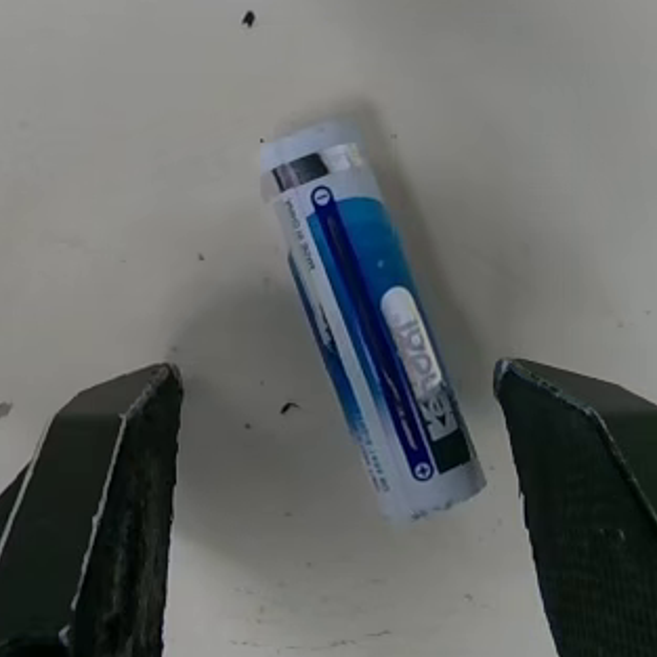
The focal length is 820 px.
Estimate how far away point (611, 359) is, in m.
0.11
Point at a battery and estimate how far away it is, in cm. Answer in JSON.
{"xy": [347, 259], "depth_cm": 9.6}
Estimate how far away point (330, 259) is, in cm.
9.7
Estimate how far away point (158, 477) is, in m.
0.10
